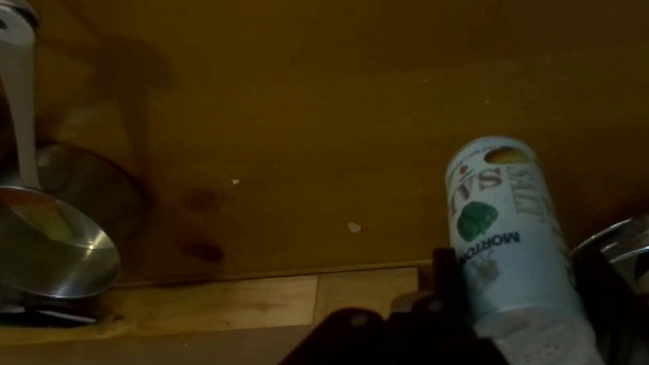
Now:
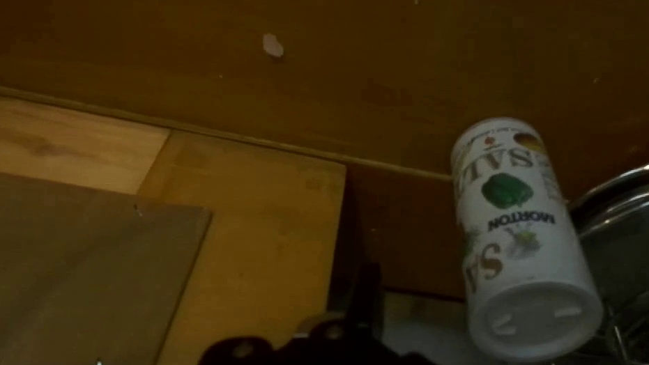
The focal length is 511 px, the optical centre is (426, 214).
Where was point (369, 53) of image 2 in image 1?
[405, 216]
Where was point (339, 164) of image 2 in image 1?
[413, 268]
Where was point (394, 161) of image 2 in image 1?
hidden
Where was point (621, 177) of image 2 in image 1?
[588, 240]
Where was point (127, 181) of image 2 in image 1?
[305, 316]
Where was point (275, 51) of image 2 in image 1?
[356, 229]
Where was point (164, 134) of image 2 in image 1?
[315, 278]
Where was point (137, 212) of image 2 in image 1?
hidden
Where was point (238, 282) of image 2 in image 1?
hidden
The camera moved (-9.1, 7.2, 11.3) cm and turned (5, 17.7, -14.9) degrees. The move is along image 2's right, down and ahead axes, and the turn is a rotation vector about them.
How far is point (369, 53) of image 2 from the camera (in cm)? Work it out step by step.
In image 1: (405, 216)
Lens distortion: small
With the camera's turn undone = (405, 216) rotated by (-5, -17.7, 14.9) degrees = (235, 235)
Shift in y = 235 - 53 = 182 px
Pixels from centre = 235 - 214 = 21 px
Depth = (focal length * move down - pixels from centre * move ahead) / shift = (511 * 7.2 - 21 * 11.3) / 182 = (3679.2 - 237.3) / 182 = 3441.9 / 182 = 18.9 cm
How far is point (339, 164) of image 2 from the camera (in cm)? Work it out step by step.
In image 1: (413, 268)
Lens distortion: small
With the camera's turn undone = (413, 268) rotated by (-5, -17.7, 14.9) degrees = (228, 291)
Shift in y = 291 - 164 = 127 px
Pixels from centre = 291 - 214 = 77 px
Depth = (focal length * move down - pixels from centre * move ahead) / shift = (511 * 7.2 - 77 * 11.3) / 127 = (3679.2 - 870.1) / 127 = 2809.1 / 127 = 22.1 cm
